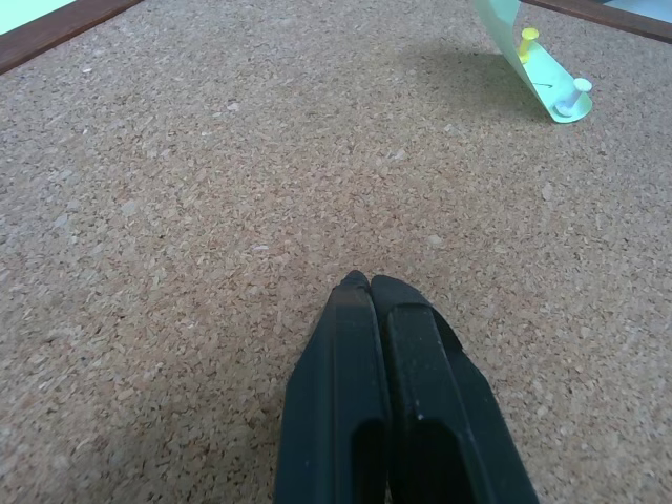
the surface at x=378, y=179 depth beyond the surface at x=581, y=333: 25 millimeters
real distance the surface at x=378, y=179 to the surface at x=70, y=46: 132 millimeters
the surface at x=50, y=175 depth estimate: 119 millimeters
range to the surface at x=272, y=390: 90 millimeters
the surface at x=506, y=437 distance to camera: 58 millimeters
